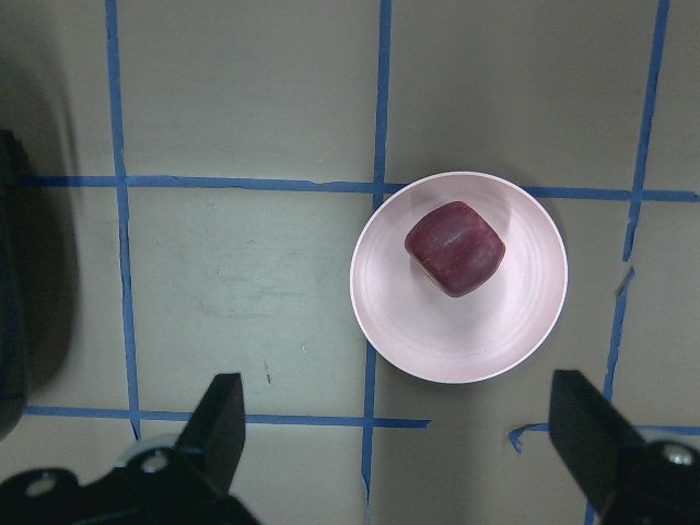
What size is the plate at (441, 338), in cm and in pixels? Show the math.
Actual size ~ 19.7 cm
Opposite edges: (350, 277), (567, 277)
Size in the image = 567 - 350 = 217 px
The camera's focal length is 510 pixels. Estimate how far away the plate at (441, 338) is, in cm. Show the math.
Distance from the camera = focal length * actual size / size in the image = 510 * 19.7 / 217 = 46.3 cm
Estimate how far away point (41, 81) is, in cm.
45.5
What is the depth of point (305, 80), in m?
0.46
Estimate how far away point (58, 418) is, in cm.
52.4
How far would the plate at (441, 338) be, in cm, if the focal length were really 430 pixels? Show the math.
Distance from the camera = focal length * actual size / size in the image = 430 * 19.7 / 217 = 39.0 cm
